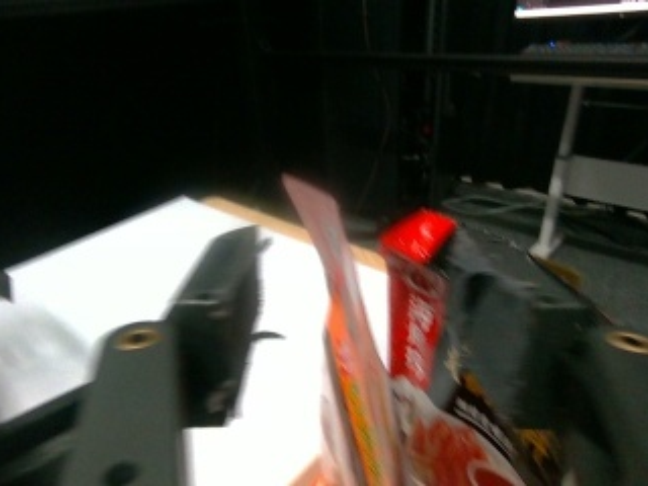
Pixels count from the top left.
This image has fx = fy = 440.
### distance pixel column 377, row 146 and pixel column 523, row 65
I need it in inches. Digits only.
28.8

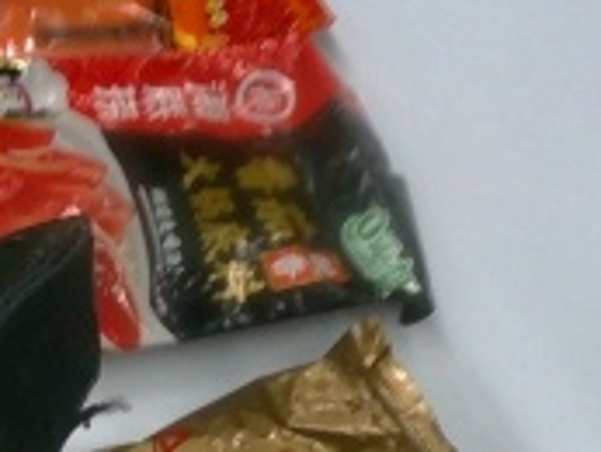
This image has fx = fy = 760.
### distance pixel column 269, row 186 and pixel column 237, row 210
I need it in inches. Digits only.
0.8

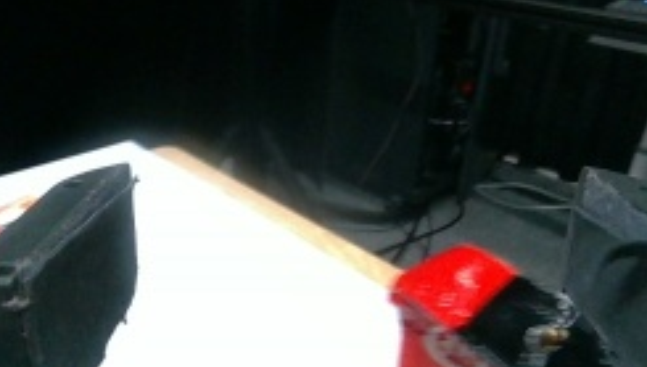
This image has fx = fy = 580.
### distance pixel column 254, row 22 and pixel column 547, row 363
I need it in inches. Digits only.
62.3

